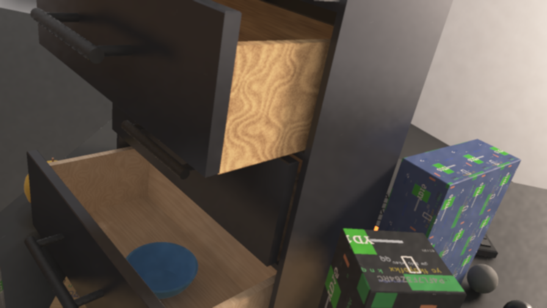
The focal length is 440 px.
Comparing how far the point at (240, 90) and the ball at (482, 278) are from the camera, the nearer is the point at (240, 90).
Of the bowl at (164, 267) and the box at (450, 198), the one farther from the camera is the bowl.
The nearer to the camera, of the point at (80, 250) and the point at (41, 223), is the point at (80, 250).
